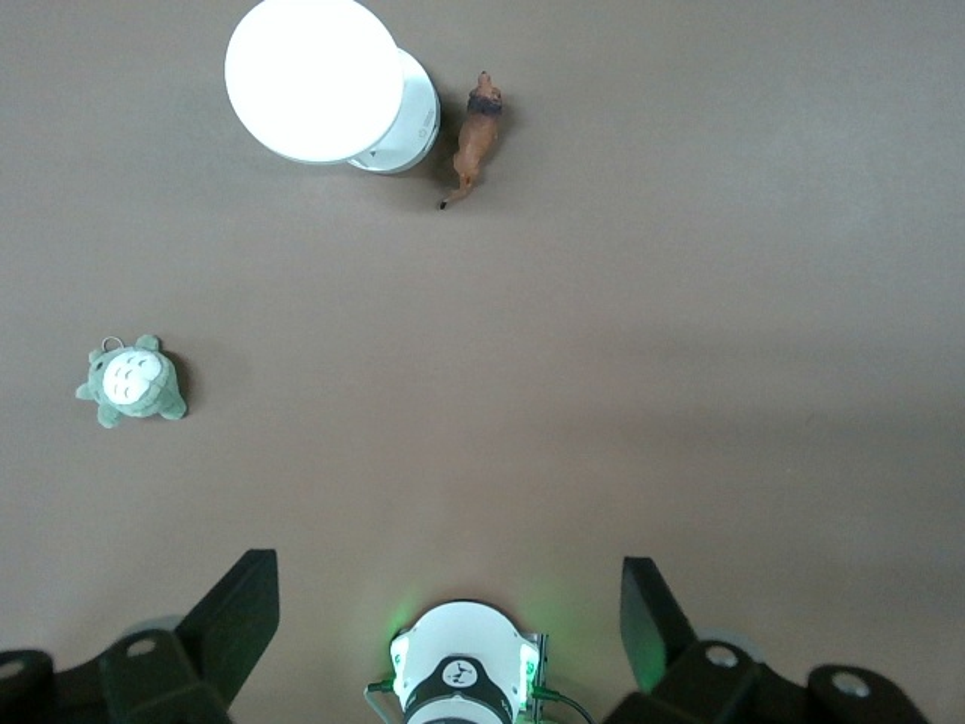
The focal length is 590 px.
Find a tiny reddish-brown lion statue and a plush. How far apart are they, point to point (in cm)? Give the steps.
Tiny reddish-brown lion statue: pixel (480, 128), depth ~ 54.4 cm
Plush: pixel (131, 380), depth ~ 61.2 cm
Difference in the image plane ~ 43.8 cm
Depth difference = 61.2 - 54.4 = 6.8 cm
Distance = sqrt(difference in the image plane**2 + depth difference**2) = sqrt(43.8**2 + 6.8**2) = 44.3 cm
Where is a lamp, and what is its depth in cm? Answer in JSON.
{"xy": [323, 86], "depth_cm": 38.5}
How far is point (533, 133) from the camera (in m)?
0.602
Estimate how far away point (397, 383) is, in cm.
66.9
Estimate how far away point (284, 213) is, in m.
0.628
